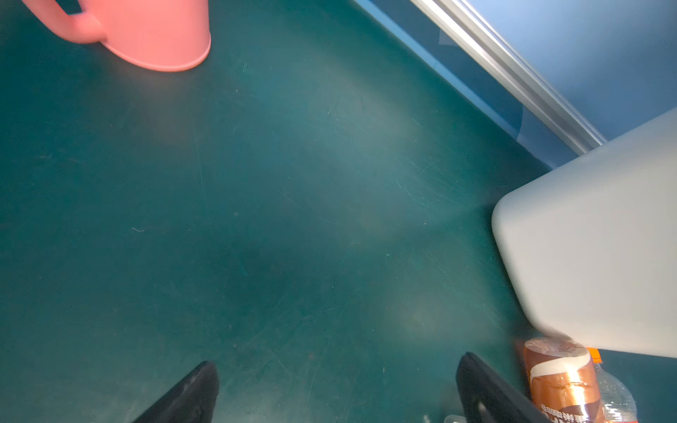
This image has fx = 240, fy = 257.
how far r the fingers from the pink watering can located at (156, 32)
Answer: ~24.8 centimetres
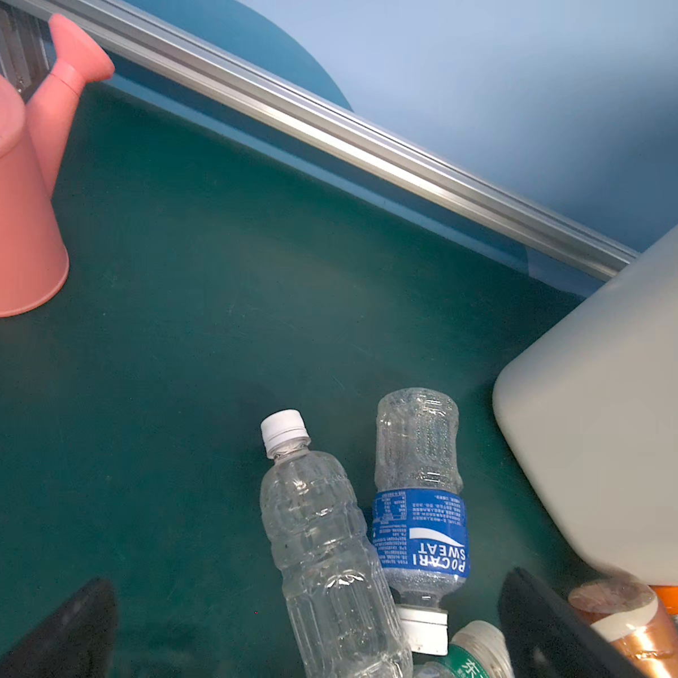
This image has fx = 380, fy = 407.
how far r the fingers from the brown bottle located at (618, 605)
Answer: ~29.2 centimetres
